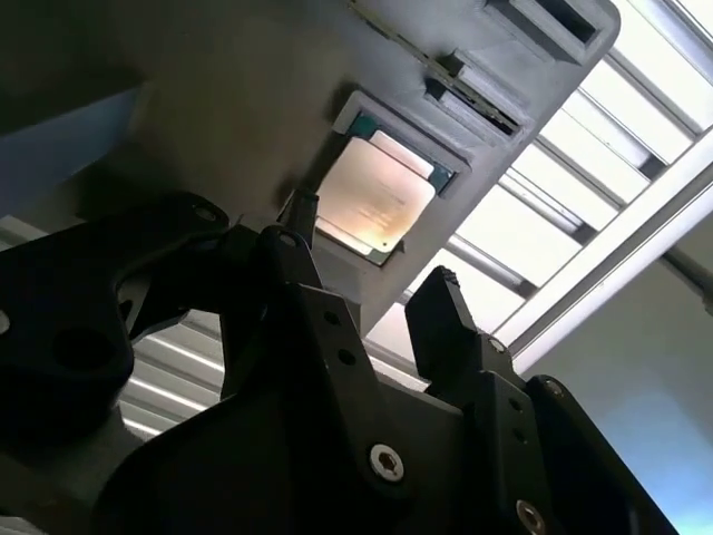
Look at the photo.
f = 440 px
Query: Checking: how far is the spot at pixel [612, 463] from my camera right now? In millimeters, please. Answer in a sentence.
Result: The picture puts the spot at pixel [612, 463] at a depth of 90 mm.
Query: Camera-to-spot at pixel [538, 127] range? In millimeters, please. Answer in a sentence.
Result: The z-distance from the camera to the spot at pixel [538, 127] is 180 mm.
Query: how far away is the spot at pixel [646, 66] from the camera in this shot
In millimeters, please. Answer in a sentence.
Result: The estimated depth of the spot at pixel [646, 66] from the camera is 176 mm.
